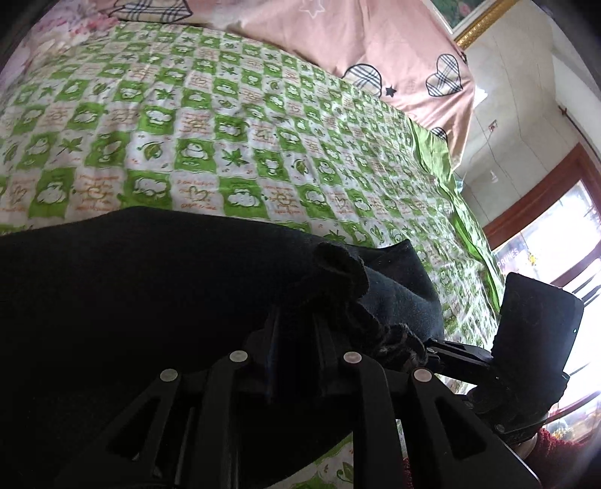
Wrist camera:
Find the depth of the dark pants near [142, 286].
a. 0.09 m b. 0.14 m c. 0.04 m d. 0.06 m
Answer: a
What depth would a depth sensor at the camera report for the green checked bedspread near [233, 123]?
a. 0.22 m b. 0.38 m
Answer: a
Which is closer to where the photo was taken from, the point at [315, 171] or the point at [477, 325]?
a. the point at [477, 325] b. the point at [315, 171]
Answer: b
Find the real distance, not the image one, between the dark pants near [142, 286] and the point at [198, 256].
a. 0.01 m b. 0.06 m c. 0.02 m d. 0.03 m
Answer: d
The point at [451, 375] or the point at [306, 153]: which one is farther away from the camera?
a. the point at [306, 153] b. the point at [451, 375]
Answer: a
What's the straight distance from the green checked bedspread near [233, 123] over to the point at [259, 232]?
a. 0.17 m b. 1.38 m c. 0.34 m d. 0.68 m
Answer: a
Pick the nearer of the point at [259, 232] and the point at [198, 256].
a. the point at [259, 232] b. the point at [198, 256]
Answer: b
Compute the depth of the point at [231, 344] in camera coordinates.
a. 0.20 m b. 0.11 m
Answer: b
